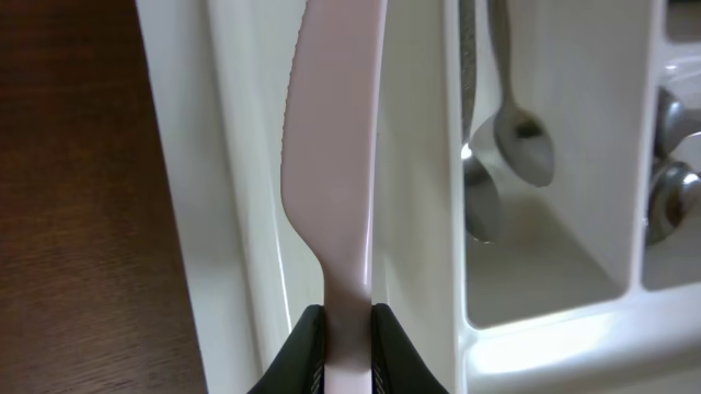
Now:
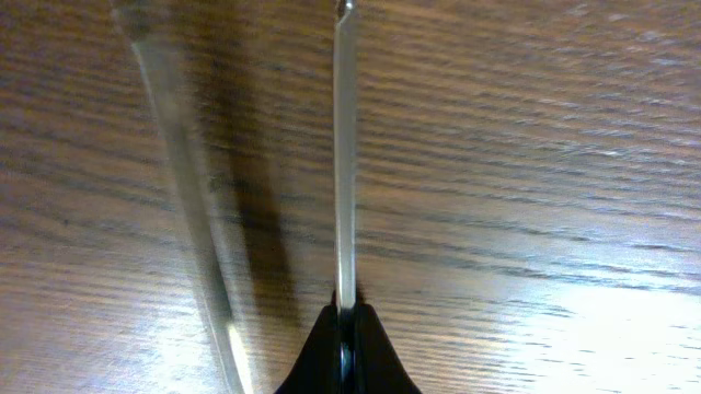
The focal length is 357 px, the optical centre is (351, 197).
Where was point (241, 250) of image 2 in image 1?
out of view
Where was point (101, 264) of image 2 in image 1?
out of view
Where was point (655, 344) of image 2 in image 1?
out of view
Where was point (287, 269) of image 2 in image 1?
out of view
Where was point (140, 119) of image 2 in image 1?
out of view
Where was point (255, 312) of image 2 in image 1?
out of view
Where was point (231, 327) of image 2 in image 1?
out of view
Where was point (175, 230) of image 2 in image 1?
out of view
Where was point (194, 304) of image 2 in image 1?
out of view
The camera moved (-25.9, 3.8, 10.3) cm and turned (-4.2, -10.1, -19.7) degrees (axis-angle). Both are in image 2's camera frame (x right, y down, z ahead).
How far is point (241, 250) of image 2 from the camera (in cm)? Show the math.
Same point in image 1: out of view, so can't triangulate
Depth by eye ≈ 9.5 cm
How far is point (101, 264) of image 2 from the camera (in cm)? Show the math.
Same point in image 1: out of view, so can't triangulate
Depth by eye ≈ 9.9 cm
